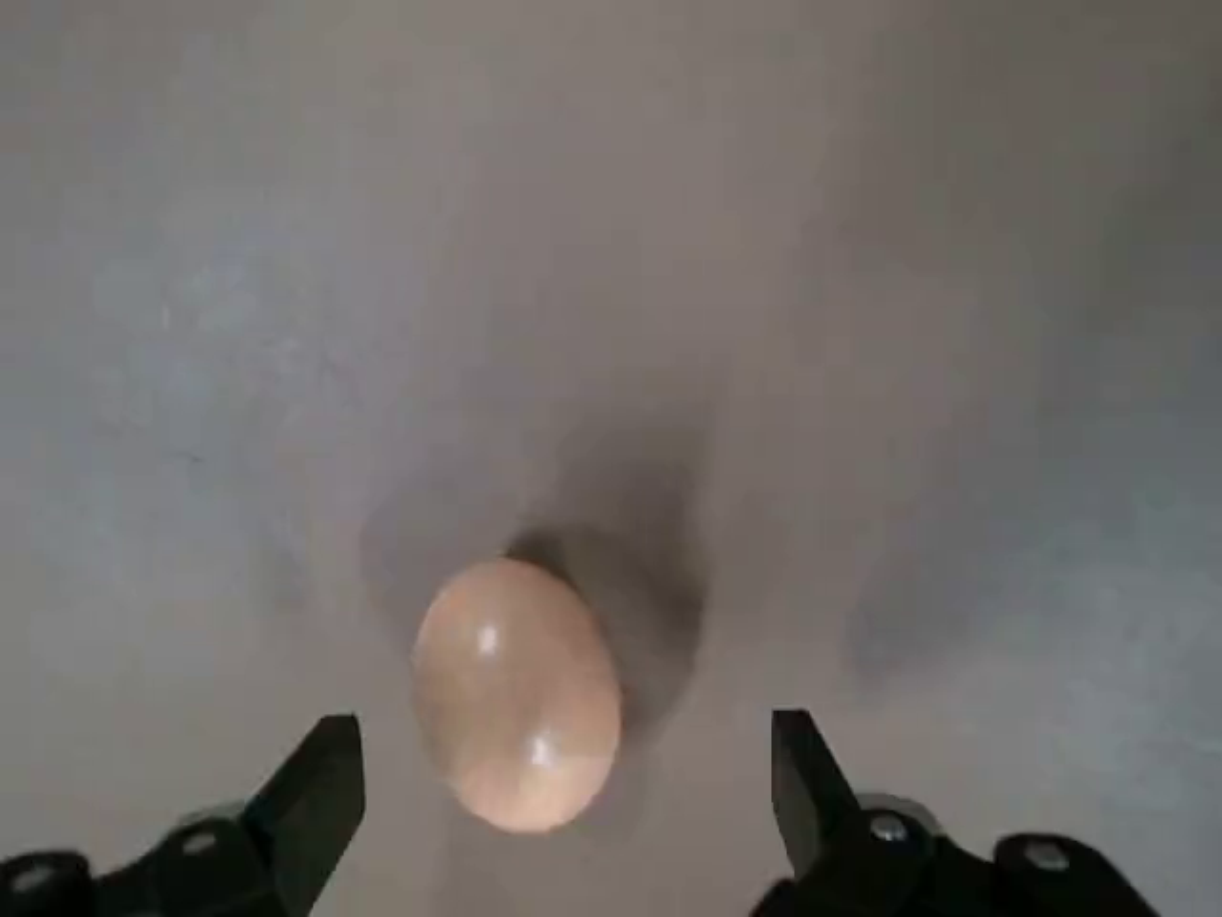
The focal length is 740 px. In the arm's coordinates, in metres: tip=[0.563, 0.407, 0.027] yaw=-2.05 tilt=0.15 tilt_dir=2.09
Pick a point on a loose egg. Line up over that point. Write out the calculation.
Loose egg: at (516, 692)
Going straight down, the gripper lands at: (573, 720)
Gap right in the picture ≈ -0.010 m
Gap up in the picture ≈ 0.011 m
Picture right, in the arm's axes = (cos(yaw), sin(yaw)) = (cos(-2.05), sin(-2.05)) = (-0.461, -0.887)
Picture up, in the arm's axes = (-sin(yaw), cos(yaw)) = (0.887, -0.461)
Move = gap right × picture right + gap up × picture up = -0.010 × (-0.461, -0.887) + 0.011 × (0.887, -0.461) = (0.014, 0.004) m
New position = tip + move = (0.563, 0.407) + (0.014, 0.004) = (0.577, 0.411) m
Length of the move = √(0.014² + 0.004²) = 0.015 m
Lined up before moving (within 0.02 m)? 0.015 < 0.02, so yes
